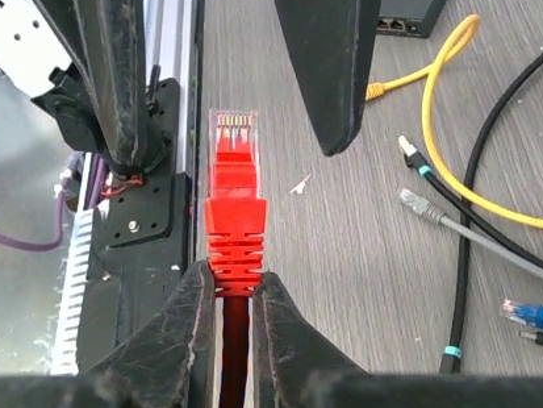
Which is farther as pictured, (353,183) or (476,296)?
(353,183)

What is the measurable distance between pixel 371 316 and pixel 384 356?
31 mm

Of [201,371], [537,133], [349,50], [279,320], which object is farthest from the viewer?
[537,133]

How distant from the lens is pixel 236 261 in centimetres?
12.7

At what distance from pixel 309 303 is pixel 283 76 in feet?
0.810

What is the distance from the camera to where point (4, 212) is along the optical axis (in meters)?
0.633

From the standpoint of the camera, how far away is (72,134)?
0.475 metres

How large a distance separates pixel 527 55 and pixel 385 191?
16.5cm

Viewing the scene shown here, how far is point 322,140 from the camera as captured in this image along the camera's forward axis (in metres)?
0.155

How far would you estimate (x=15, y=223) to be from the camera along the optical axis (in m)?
0.617

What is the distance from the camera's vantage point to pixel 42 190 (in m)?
0.627

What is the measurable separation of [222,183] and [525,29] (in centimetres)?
45.3

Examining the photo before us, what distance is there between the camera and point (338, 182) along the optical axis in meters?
0.484

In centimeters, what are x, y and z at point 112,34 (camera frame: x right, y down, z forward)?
(-3.4, -3.6, 12.1)

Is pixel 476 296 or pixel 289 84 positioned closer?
pixel 476 296

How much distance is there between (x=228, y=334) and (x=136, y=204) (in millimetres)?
468

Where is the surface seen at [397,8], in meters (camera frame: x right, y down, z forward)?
(0.115, -0.179, 0.529)

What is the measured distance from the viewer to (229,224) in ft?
0.414

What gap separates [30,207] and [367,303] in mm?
399

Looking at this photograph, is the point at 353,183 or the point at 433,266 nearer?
the point at 433,266

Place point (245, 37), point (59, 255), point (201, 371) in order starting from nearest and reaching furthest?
point (201, 371)
point (59, 255)
point (245, 37)

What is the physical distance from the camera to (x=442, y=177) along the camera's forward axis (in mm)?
450

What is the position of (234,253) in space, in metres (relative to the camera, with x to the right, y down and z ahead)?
(-0.008, 0.011, 0.127)
